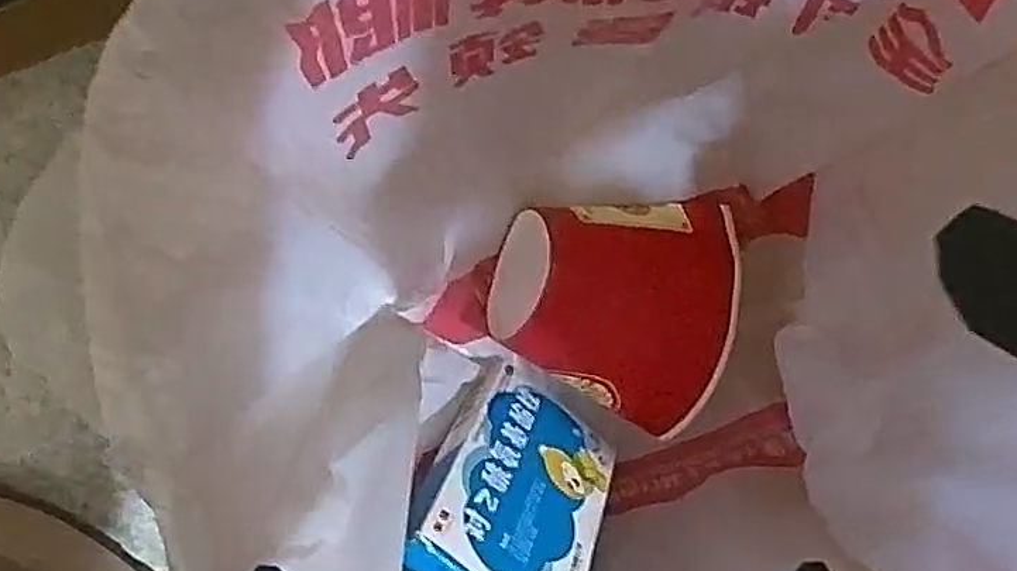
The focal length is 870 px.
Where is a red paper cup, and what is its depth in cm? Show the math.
Position in the image: (621, 301)
Edges: (487, 317), (735, 317)
Size in pixels = 735 - 487 = 248 px
Actual size ≈ 9.4 cm
Depth = focal length · actual size / size in pixels = 870 · 9.4 / 248 = 33.0 cm
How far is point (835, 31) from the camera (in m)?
0.22
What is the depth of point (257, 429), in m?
0.14
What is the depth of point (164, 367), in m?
0.12
